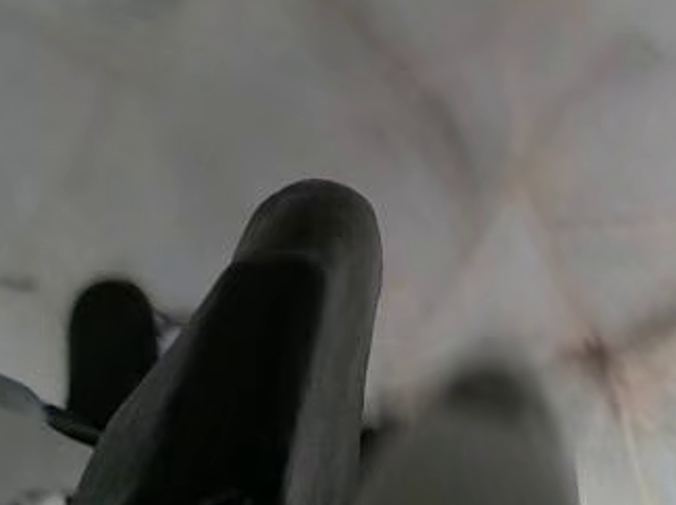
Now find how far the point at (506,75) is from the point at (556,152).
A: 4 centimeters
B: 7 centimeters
B
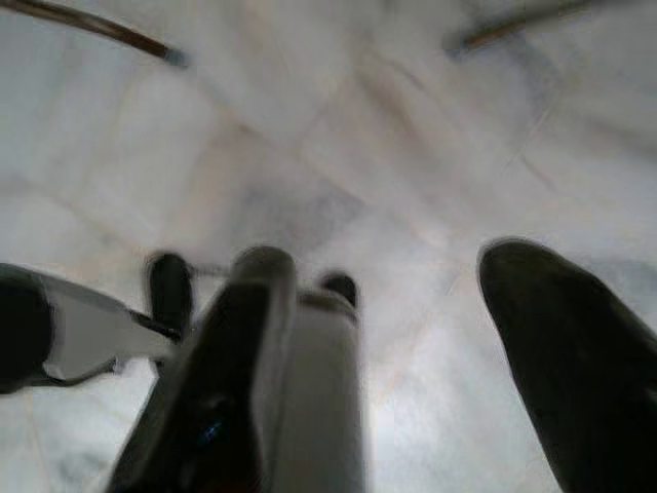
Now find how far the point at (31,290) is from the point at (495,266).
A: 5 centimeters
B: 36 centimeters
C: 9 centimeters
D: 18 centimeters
B
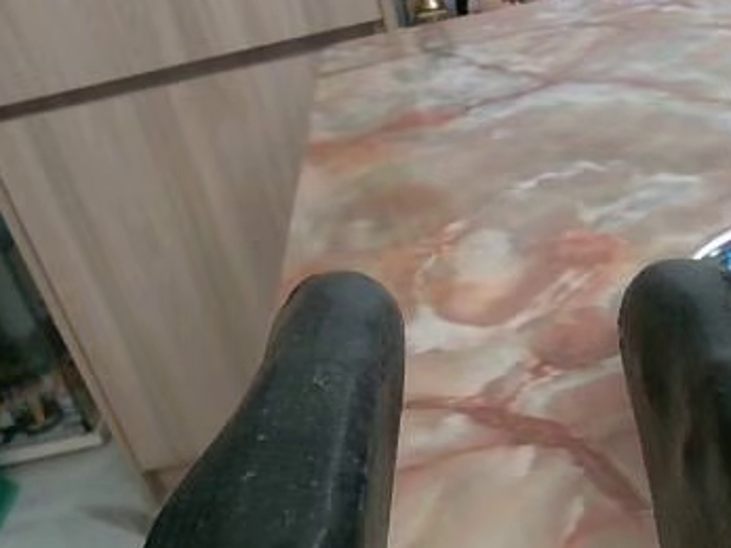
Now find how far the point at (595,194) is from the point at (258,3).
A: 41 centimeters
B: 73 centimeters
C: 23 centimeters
B
